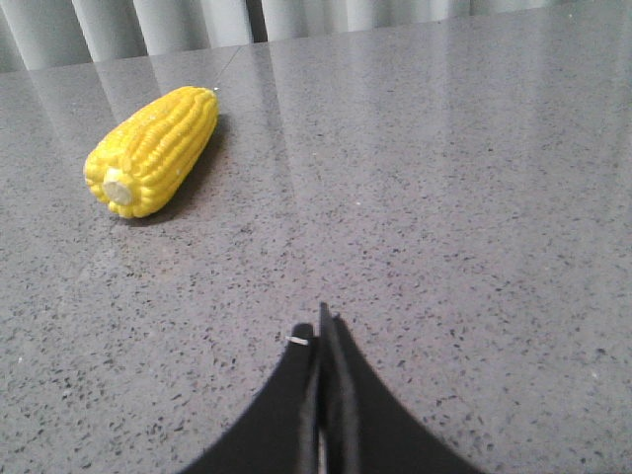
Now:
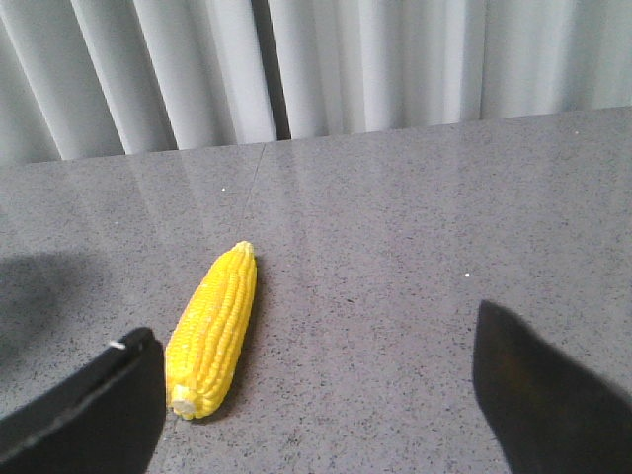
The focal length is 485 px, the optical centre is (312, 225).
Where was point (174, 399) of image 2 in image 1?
[105, 182]
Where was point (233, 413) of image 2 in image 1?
[179, 216]
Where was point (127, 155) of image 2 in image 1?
[95, 62]
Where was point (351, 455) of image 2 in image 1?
[310, 236]
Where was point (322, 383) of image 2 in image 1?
[283, 190]
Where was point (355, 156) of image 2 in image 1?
[335, 46]
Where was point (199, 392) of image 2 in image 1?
[135, 175]
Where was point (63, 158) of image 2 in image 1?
[28, 68]
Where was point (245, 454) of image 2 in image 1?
[189, 244]
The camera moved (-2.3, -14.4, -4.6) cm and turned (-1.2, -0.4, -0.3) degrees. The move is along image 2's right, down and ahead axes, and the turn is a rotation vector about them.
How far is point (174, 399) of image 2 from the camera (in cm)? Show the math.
Same point in image 1: (105, 182)
Lens distortion: small
Corrected for the turn = (105, 182) rotated by (1.2, 0.4, 0.3) degrees = (109, 171)
Shift in y = 171 − 399 = -228 px
Pixels from centre = 171 − 225 = -54 px
Depth = (focal length × move down − pixels from centre × move ahead) / shift = (485 × (-14.4) − (-54) × (-4.6)) / (-228) = (-6984 − 248.4) / (-228) = -7232.4 / (-228) = 31.7 cm
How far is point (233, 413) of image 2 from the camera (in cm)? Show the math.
Same point in image 1: (179, 216)
Lens distortion: small
Corrected for the turn = (179, 216) rotated by (1.2, 0.4, 0.3) degrees = (183, 205)
Shift in y = 205 − 413 = -208 px
Pixels from centre = 205 − 225 = -20 px
Depth = (focal length × move down − pixels from centre × move ahead) / shift = (485 × (-14.4) − (-20) × (-4.6)) / (-208) = (-6984 − 92) / (-208) = -7076 / (-208) = 34.0 cm
